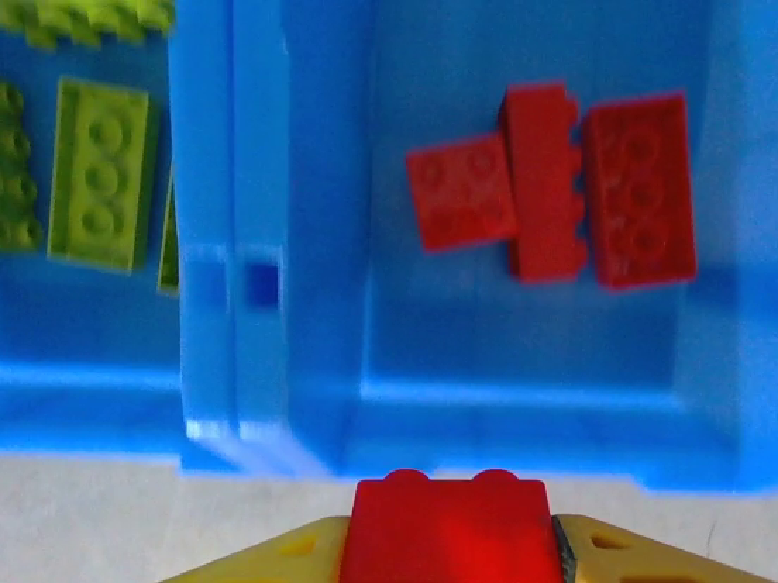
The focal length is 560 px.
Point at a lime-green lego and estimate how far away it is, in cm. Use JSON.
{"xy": [107, 126], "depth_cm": 19.9}
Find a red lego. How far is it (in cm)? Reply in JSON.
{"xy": [448, 563], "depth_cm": 7.7}
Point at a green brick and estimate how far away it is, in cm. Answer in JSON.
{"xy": [167, 282], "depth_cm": 19.9}
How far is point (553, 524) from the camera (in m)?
0.085
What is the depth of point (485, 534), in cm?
8.0
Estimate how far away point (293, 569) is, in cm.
7.2
